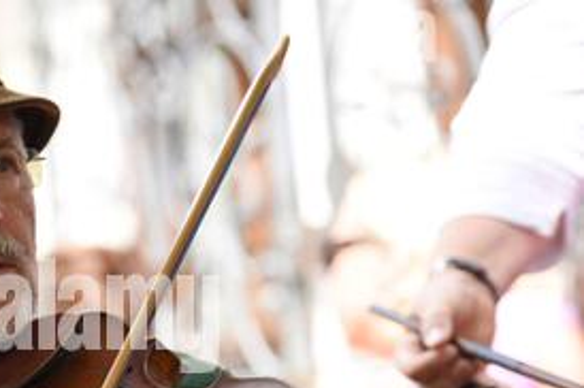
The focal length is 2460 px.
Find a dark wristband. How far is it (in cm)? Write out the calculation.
Pixel: (469, 271)
Edges: (442, 259), (499, 291)
Span in pixels = sqrt((499 - 442)**2 + (291 - 259)**2) = 65 px
Physical span ~ 5.5 cm
Depth = focal length * physical span / span in pixels = 2460 * 5.5 / 65 = 208.2 cm
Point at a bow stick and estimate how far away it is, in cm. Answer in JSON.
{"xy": [146, 318], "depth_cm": 188.2}
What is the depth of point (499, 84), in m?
2.069
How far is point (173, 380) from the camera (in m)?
2.016
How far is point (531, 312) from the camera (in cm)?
247.9
